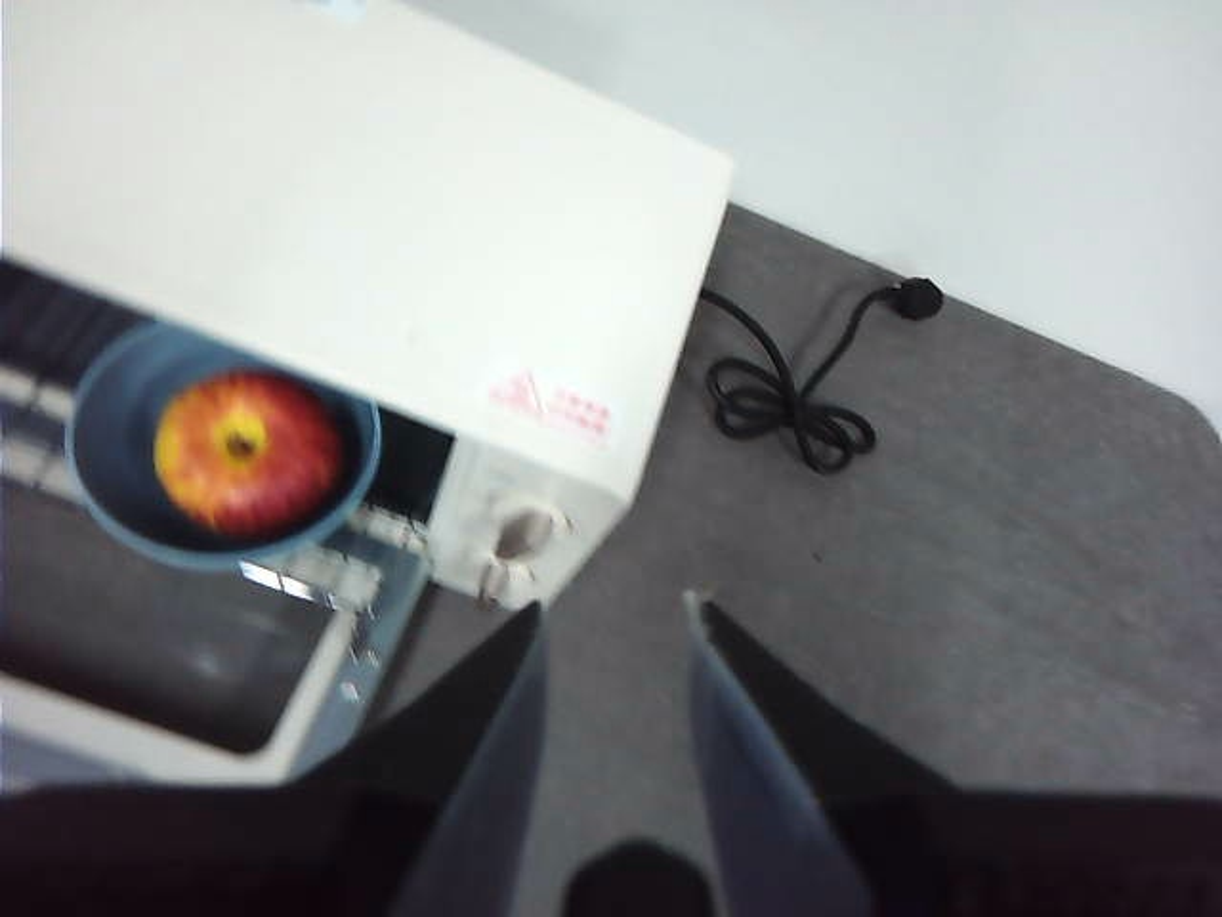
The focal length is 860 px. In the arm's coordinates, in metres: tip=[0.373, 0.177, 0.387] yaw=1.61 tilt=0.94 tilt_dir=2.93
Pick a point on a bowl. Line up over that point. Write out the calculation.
Bowl: pixel (115, 501)
Spot straight below the gripper: (377, 853)
Gap right in the picture ≈ -0.134 m
Gap up in the picture ≈ 0.113 m
Picture right, in the arm's axes = (cos(yaw), sin(yaw)) = (cos(1.61), sin(1.61)) = (-0.039, 0.999)
Picture up, in the arm's axes = (-sin(yaw), cos(yaw)) = (-0.999, -0.039)
Move = gap right · picture right + gap up · picture up = -0.134 · (-0.039, 0.999) + 0.113 · (-0.999, -0.039) = (-0.108, -0.138) m
New position = tip + move = (0.373, 0.177) + (-0.108, -0.138) = (0.265, 0.039) m
Distance to move = √((-0.108)² + (-0.138)²) = 0.175 m
Already lined up (within 0.02 m)? 0.175 ≥ 0.02, so no
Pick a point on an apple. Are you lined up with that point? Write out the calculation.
Apple: pixel (245, 453)
Spot straight below the gripper: (377, 853)
Gap right in the picture ≈ -0.089 m
Gap up in the picture ≈ 0.133 m
Picture right, in the arm's axes = (cos(yaw), sin(yaw)) = (cos(1.61), sin(1.61)) = (-0.039, 0.999)
Picture up, in the arm's axes = (-sin(yaw), cos(yaw)) = (-0.999, -0.039)
Move = gap right · picture right + gap up · picture up = -0.089 · (-0.039, 0.999) + 0.133 · (-0.999, -0.039) = (-0.129, -0.094) m
New position = tip + move = (0.373, 0.177) + (-0.129, -0.094) = (0.244, 0.083) m
Distance to move = √((-0.129)² + (-0.094)²) = 0.160 m
Lined up (within 0.02 m)? 0.160 ≥ 0.02, so no
